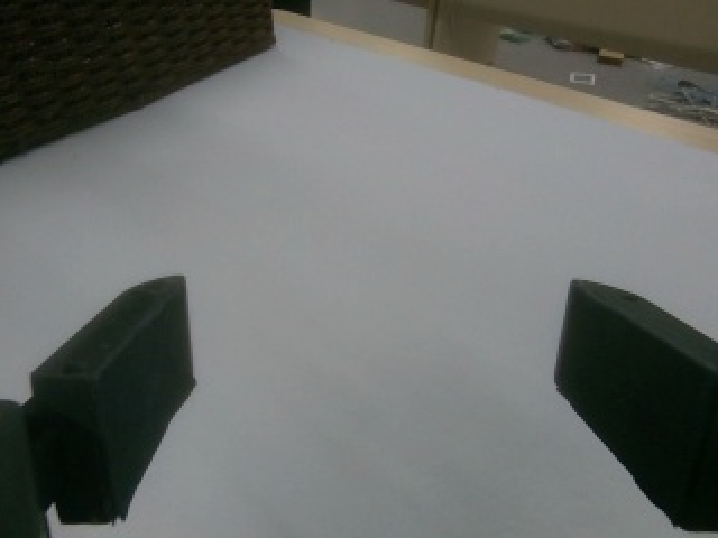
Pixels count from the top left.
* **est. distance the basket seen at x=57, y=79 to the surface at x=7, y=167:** 2.9 inches.
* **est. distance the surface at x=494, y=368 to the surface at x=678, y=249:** 6.0 inches.
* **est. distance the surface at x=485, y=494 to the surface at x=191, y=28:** 16.9 inches.
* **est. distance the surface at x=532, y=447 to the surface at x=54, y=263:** 10.5 inches.
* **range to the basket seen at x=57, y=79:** 13.6 inches.
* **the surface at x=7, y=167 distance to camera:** 13.3 inches.
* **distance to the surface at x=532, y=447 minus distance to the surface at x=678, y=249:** -3.7 inches.
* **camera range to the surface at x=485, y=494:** 7.5 inches.
